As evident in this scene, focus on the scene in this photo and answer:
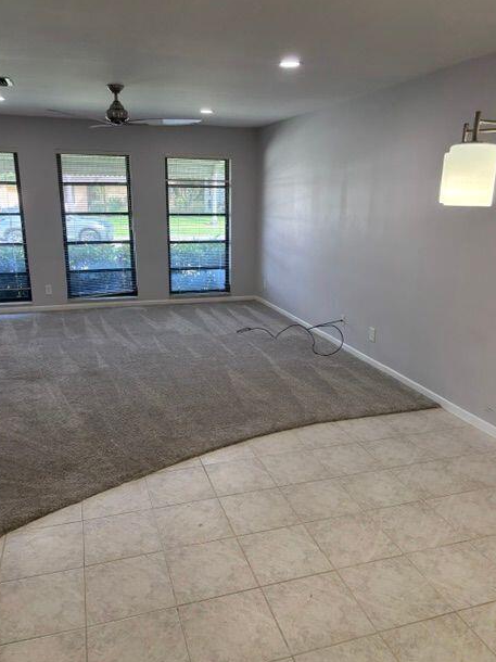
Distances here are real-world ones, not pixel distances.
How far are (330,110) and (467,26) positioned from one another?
2.51m

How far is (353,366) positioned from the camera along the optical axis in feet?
14.7

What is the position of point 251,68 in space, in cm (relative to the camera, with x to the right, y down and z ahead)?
(2, -183, 334)

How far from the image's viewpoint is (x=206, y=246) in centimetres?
704

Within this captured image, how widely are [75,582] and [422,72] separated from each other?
3.77 metres

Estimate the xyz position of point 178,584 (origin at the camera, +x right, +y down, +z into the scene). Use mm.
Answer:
(-284, 1034, 1975)

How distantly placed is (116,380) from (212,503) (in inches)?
74.2

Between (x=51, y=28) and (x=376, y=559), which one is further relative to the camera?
(x=51, y=28)

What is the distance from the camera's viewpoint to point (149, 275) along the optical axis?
22.3 feet

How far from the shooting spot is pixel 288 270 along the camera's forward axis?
6172mm

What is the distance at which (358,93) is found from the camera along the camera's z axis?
4.22m

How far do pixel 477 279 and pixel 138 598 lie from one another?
276cm

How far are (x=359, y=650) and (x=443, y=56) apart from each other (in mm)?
3269

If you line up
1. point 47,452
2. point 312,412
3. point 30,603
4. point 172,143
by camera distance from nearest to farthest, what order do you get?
point 30,603 → point 47,452 → point 312,412 → point 172,143

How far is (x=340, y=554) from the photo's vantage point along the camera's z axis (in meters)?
2.15

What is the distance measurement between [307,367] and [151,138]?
393 centimetres

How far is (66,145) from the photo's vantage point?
19.9 ft

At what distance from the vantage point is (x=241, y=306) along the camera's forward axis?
6.88m

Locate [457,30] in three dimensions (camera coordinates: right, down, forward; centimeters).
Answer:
(110, -158, 253)

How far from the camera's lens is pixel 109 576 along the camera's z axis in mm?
2009

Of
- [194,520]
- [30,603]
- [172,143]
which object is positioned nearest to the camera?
[30,603]

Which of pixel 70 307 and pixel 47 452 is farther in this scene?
pixel 70 307

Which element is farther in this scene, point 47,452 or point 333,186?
point 333,186
